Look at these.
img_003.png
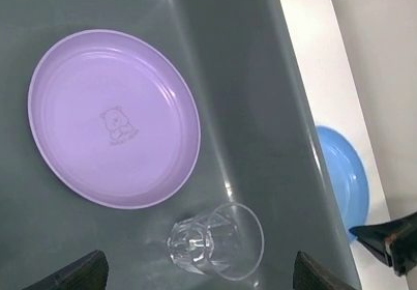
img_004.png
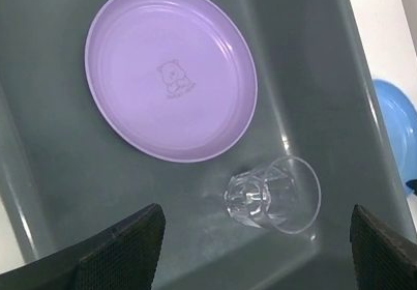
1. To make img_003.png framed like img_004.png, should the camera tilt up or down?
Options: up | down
down
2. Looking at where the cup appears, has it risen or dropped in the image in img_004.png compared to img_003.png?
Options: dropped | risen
risen
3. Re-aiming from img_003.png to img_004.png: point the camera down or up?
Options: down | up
down
